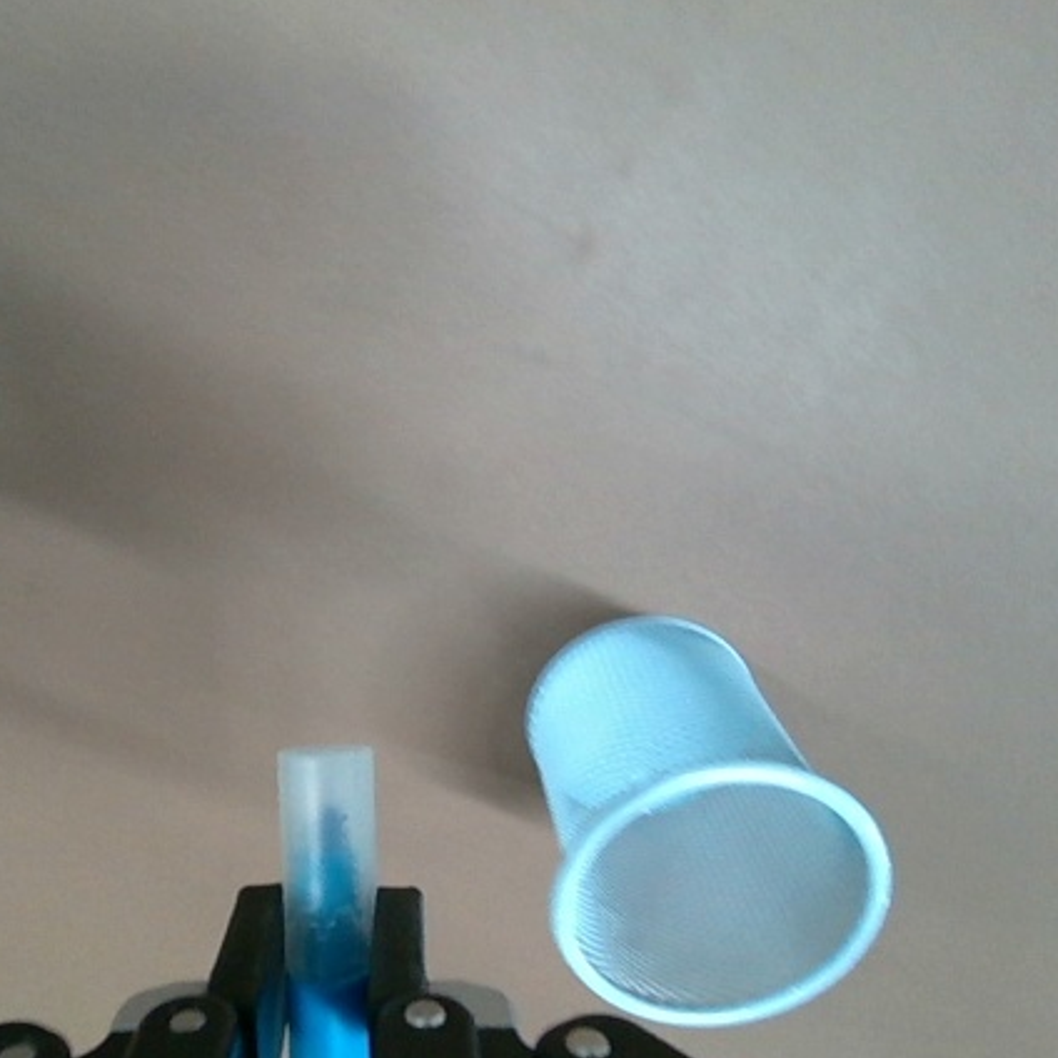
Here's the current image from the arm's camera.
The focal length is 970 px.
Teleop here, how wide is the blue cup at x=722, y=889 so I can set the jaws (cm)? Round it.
roughly 8 centimetres
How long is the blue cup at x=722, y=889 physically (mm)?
roughly 124 millimetres
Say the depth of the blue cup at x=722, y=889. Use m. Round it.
roughly 0.30 metres
